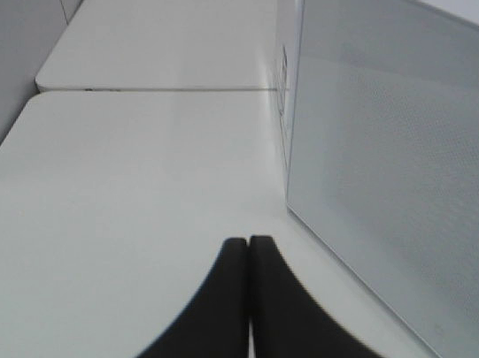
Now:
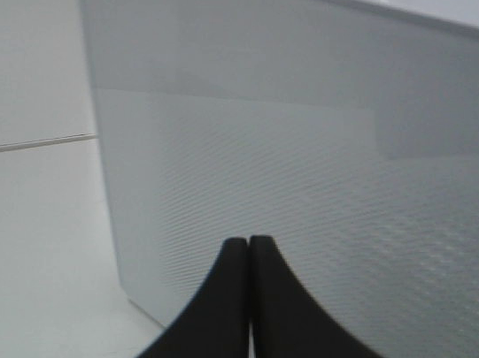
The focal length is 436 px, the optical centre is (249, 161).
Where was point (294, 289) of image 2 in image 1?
on the gripper
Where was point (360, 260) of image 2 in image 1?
out of view
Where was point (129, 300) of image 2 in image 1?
[291, 210]
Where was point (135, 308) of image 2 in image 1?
[294, 216]
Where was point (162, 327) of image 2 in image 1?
[313, 234]
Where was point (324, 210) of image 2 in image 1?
[472, 156]
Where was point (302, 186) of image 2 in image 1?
[459, 137]
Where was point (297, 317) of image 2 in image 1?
on the gripper
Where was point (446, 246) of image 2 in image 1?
out of view
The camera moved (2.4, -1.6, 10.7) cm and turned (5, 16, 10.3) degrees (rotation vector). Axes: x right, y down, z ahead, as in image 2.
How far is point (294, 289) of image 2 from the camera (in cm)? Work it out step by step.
Same point in image 1: it moves with the camera, so can't triangulate
Estimated depth ~ 8.8 cm
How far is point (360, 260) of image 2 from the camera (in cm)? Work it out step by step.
Same point in image 1: out of view, so can't triangulate
Estimated depth ~ 17.9 cm
